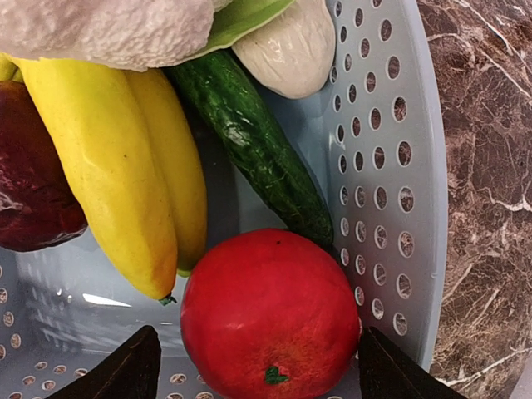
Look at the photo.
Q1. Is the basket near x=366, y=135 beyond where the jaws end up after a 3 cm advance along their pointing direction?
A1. yes

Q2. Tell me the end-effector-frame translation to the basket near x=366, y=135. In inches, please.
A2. right by 1.6 in, up by 2.6 in, forward by 1.6 in

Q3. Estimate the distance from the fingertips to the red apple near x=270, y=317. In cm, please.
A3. approx. 1.8 cm

